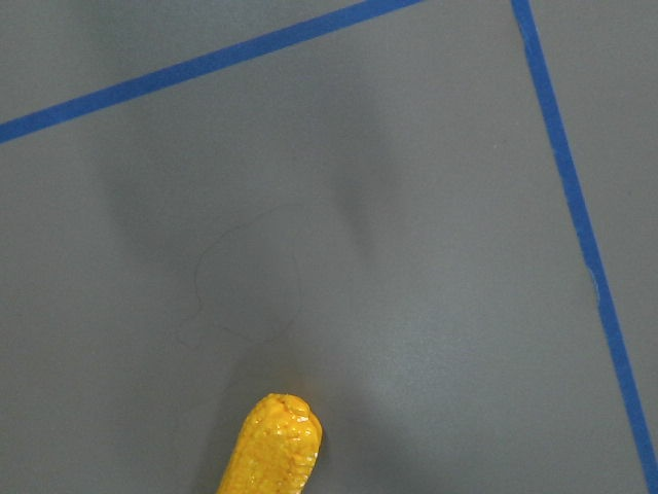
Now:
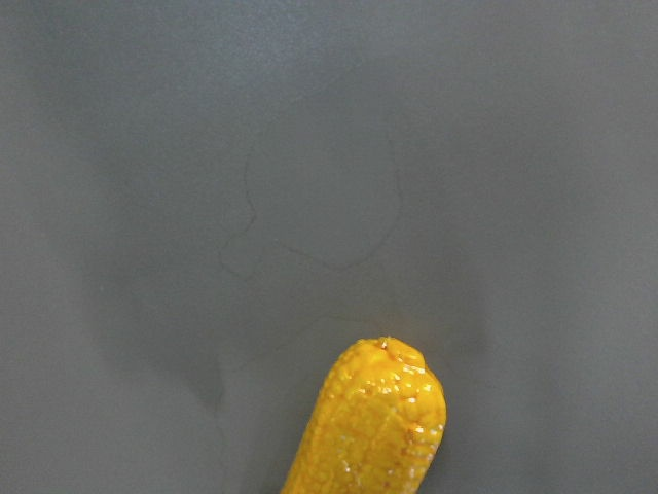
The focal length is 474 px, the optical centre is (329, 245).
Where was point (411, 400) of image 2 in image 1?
[294, 439]
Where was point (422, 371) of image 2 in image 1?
[305, 418]
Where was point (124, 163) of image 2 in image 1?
[110, 268]
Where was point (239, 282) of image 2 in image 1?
[189, 351]
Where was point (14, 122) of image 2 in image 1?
[33, 238]
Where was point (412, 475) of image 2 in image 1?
[294, 486]
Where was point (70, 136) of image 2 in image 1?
[72, 248]
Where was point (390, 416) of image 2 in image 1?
[280, 449]
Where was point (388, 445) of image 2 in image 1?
[278, 467]
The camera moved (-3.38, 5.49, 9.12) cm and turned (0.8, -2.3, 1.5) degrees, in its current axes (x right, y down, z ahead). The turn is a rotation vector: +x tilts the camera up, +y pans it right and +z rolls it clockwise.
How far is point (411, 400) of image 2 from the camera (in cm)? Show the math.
Same point in image 1: (294, 439)
Lens distortion: small
Without the rotation = (294, 439) rotated by (-0.8, 2.3, -1.5) degrees = (318, 447)
Parallax in x = 318 - 411 = -93 px
Pixels from centre = 318 - 329 = -11 px
Depth = (focal length · move right - pixels from centre · move ahead) / parallax = (474 · (-3.38) - (-11) · 9.12) / (-93) = (-1602.12 - (-100.32)) / (-93) = -1501.8 / (-93) = 16.1 cm
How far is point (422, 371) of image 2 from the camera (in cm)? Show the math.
Same point in image 1: (305, 418)
Lens distortion: small
Without the rotation = (305, 418) rotated by (-0.8, 2.3, -1.5) degrees = (329, 426)
Parallax in x = 329 - 422 = -93 px
Pixels from centre = 329 - 329 = 0 px
Depth = (focal length · move right - pixels from centre · move ahead) / parallax = (474 · (-3.38) - 0 · 9.12) / (-93) = (-1602.12 - 0) / (-93) = -1602.12 / (-93) = 17.2 cm
